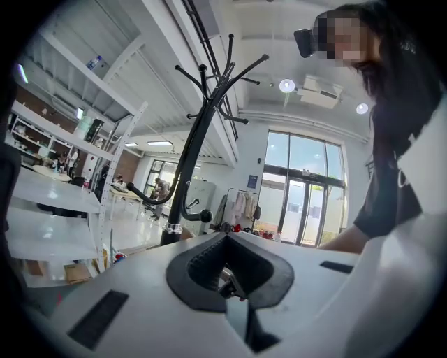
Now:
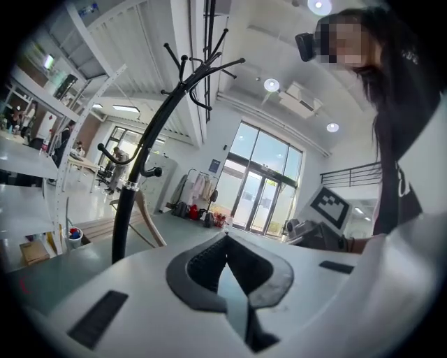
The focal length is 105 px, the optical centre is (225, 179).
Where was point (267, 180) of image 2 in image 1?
[311, 186]
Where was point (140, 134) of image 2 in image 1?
[177, 163]
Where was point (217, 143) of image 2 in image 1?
[250, 158]
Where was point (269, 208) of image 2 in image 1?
[320, 217]
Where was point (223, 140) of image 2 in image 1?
[255, 154]
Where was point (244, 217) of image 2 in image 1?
[292, 231]
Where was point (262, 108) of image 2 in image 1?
[286, 112]
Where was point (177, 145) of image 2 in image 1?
[213, 168]
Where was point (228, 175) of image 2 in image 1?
[268, 189]
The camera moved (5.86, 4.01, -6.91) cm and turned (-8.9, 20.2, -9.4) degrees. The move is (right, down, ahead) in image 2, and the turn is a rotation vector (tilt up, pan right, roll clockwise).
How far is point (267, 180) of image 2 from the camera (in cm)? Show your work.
Match in image 1: (311, 186)
Lens distortion: too large to triangulate
Estimated depth: about 429.6 cm
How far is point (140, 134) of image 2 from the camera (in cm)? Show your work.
Match in image 1: (177, 163)
Lens distortion: too large to triangulate
Estimated depth: about 353.0 cm
